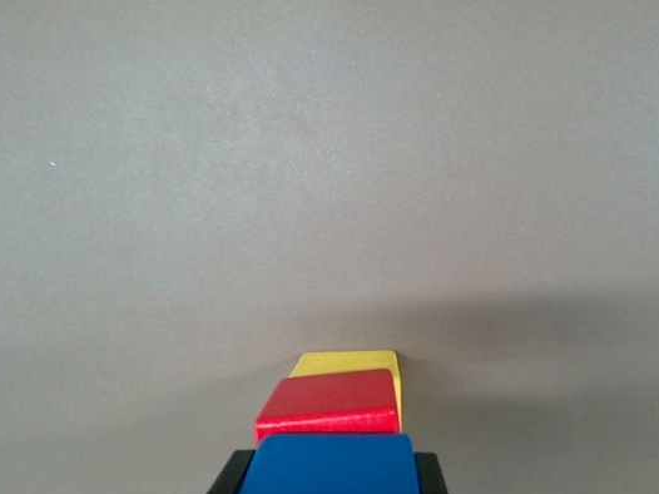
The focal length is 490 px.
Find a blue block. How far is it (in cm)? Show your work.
Location: (312, 485)
Opposite edges: (243, 488), (418, 485)
Span in pixels = sqrt((418 - 243)^2 + (488 - 485)^2) = 175 px
Real span: about 4.7 cm
Depth = focal length * real span / span in pixels = 490 * 4.7 / 175 = 13.2 cm
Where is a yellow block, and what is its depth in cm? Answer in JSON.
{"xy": [318, 362], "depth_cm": 24.0}
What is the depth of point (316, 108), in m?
0.240
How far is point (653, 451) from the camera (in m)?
0.264
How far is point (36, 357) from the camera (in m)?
0.264
